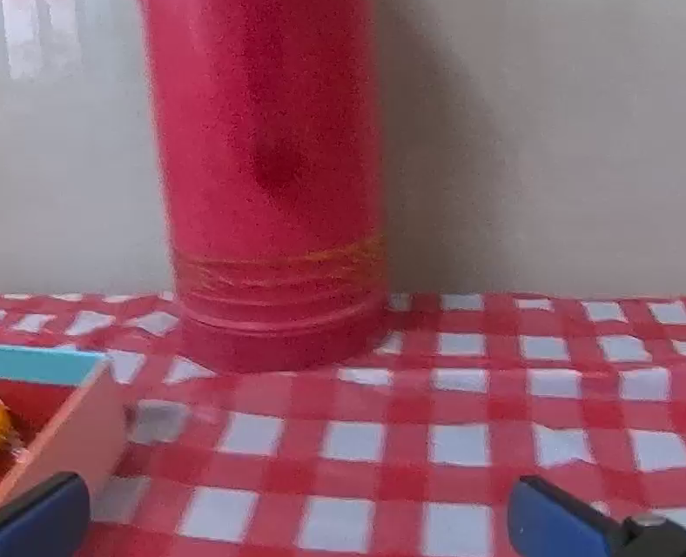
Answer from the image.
Compare the depth of the surface at 323,518 and the surface at 319,97. Which is farther? Answer: The surface at 319,97, it's more distant.
how far away is the surface at 577,122 from the surface at 351,369
Answer in cm. Answer: Around 26.2 cm.
Depth reading at the surface at 351,369? Answer in cm. Answer: 38.1 cm or so.
Let me know the depth of the surface at 577,122. Answer in cm. Answer: 46.6 cm, roughly.
I'm trying to tell which is farther from the camera, the surface at 600,462 or the surface at 8,298. Answer: It would be the surface at 8,298.
What's the camera depth reading for the surface at 400,216? Answer in cm. Answer: I'd say 51.3 cm.
How far does the surface at 400,216 sit from the surface at 323,518? Answer in cm. Answer: About 28.4 cm apart.
